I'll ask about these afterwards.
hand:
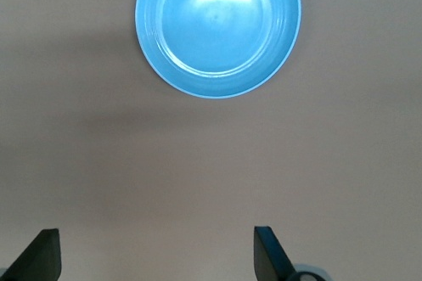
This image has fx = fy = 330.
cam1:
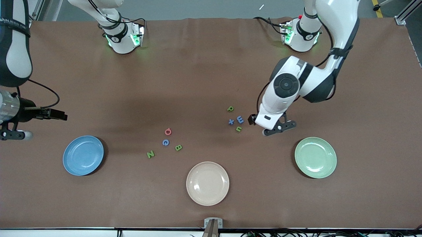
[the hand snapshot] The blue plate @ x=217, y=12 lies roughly 311 millimetres from the fingertips.
